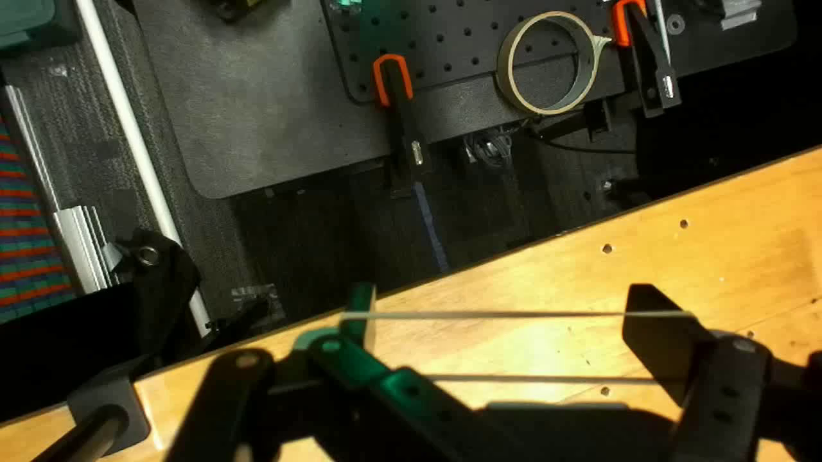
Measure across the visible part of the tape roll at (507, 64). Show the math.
True span ≈ 9.1 cm
Opposite edges: (502, 43), (593, 80)
Span in the image = √((593 - 502)² + (80 - 43)²) = 98 px
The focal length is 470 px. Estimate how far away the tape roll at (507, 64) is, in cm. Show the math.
Distance = focal length × true span / span in the image = 470 × 9.1 / 98 = 43.6 cm
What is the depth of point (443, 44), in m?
0.412
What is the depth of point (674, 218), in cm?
43.8
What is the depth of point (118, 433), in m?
0.359
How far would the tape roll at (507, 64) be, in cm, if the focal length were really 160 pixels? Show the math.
Distance = focal length × true span / span in the image = 160 × 9.1 / 98 = 14.9 cm
